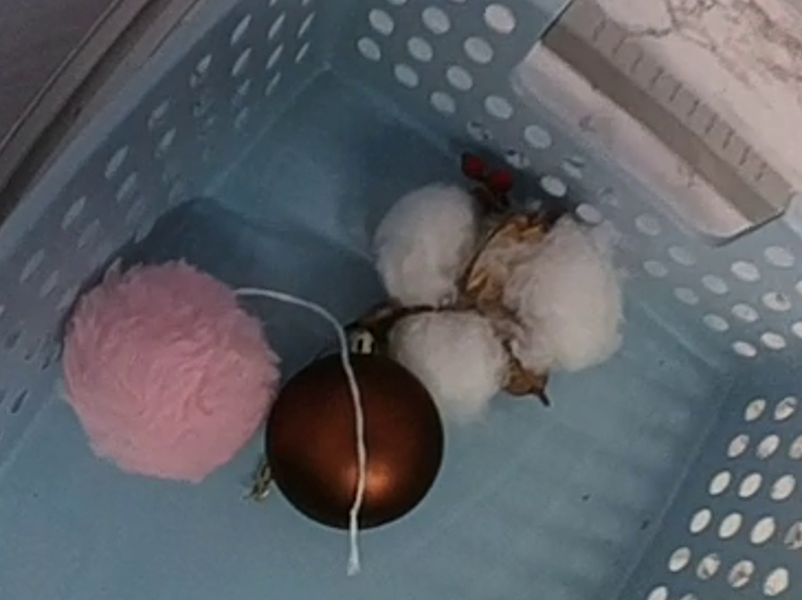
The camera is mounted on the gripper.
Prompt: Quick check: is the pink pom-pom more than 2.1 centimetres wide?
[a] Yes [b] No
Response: [a] Yes

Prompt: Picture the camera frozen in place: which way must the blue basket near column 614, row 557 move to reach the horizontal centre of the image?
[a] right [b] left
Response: [b] left

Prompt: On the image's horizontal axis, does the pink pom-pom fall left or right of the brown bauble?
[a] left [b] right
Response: [a] left

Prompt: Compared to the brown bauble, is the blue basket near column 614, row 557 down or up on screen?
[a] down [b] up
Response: [a] down

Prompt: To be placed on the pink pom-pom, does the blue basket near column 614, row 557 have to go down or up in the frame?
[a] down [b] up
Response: [b] up

